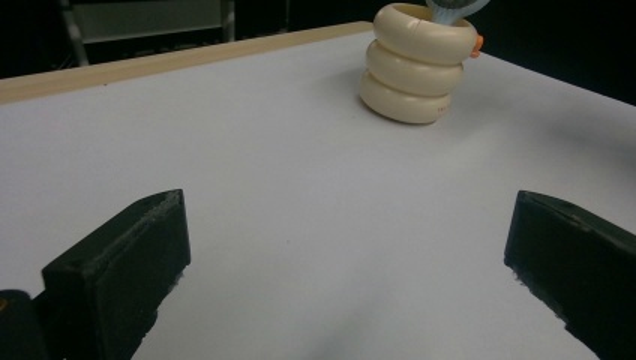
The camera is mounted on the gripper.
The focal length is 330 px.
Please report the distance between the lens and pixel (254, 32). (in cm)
228.9 centimetres
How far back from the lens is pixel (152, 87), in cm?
32.4 centimetres
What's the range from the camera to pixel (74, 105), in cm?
27.9 centimetres
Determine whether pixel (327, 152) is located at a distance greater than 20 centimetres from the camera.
yes
